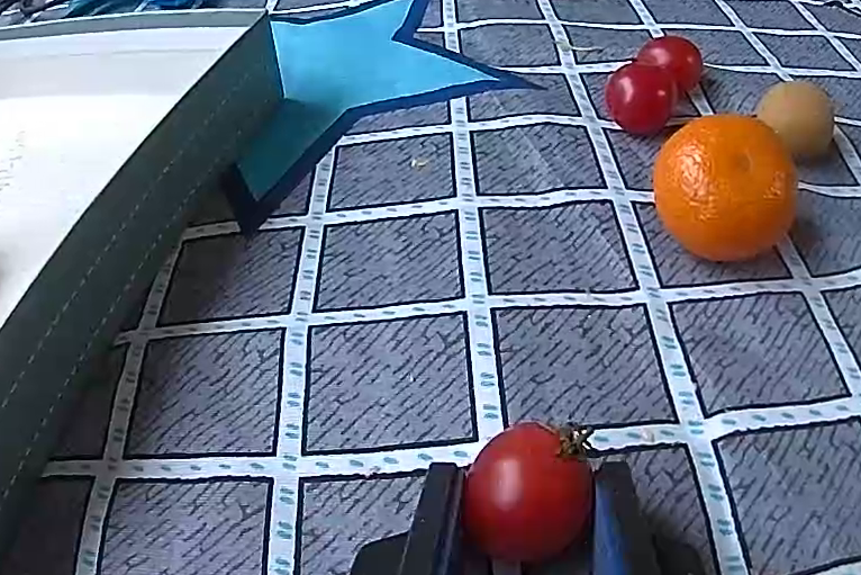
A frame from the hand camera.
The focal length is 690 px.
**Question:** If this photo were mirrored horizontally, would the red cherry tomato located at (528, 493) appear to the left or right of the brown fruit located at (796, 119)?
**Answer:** right

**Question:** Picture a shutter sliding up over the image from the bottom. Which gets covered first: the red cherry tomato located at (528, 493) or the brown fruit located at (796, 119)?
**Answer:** the red cherry tomato

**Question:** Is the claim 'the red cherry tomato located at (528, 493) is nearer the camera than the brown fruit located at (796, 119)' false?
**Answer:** no

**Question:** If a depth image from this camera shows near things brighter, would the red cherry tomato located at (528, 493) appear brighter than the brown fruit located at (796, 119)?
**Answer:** yes

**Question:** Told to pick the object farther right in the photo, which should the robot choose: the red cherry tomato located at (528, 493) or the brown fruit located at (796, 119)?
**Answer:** the brown fruit

